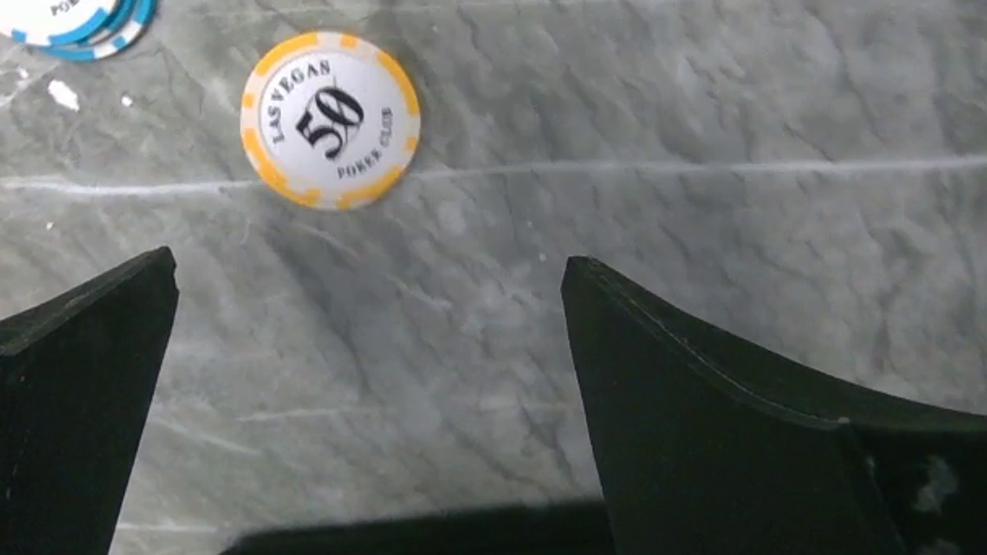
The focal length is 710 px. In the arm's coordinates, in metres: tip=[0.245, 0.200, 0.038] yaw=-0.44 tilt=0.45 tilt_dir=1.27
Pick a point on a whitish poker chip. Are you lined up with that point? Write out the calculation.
Whitish poker chip: pixel (330, 99)
Spot straight below the gripper: (378, 208)
Gap right in the picture: about -0.009 m
Gap up in the picture: about 0.031 m
Picture right, in the arm's axes = (cos(yaw), sin(yaw)) = (cos(-0.44), sin(-0.44)) = (0.905, -0.426)
Picture up, in the arm's axes = (-sin(yaw), cos(yaw)) = (0.426, 0.905)
Move = gap right * picture right + gap up * picture up = -0.009 * (0.905, -0.426) + 0.031 * (0.426, 0.905) = (0.005, 0.032) m
Goal = tip + move = (0.245, 0.200) + (0.005, 0.032) = (0.250, 0.232) m
Length of the move = sqrt(0.005^2 + 0.032^2) = 0.032 m
Lined up (within 0.02 m)? 0.032 >= 0.02, so no
